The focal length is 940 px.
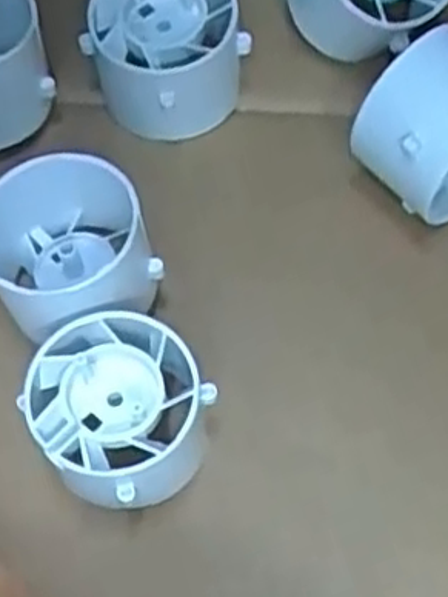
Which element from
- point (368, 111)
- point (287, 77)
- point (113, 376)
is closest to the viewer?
point (113, 376)

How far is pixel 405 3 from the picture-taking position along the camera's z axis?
0.320 metres

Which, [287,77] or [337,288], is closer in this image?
[337,288]

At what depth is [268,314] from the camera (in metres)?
0.311

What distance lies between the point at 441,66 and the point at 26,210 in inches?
5.20

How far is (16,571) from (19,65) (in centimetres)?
15.8

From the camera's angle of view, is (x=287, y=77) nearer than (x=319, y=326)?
No

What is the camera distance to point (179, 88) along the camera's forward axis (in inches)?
12.37

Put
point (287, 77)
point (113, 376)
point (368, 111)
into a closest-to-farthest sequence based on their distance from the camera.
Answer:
point (113, 376)
point (368, 111)
point (287, 77)

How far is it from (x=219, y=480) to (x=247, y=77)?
147mm

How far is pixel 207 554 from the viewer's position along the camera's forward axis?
273 mm

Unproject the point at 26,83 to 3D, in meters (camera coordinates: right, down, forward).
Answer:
(-0.064, -0.068, 0.317)

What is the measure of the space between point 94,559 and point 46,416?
0.045 meters

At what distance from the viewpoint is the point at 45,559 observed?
0.259 m

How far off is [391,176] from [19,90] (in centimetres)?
12.3

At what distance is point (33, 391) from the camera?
266mm

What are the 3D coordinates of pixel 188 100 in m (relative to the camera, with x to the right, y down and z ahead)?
(-0.012, -0.064, 0.320)

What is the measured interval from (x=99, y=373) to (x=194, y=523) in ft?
0.182

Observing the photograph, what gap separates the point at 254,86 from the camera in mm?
350

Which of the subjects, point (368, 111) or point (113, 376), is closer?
point (113, 376)

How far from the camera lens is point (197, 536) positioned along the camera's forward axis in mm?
275

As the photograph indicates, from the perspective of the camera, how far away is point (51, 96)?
33.2 cm

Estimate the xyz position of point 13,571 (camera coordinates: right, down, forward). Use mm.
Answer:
(-58, 75, 251)
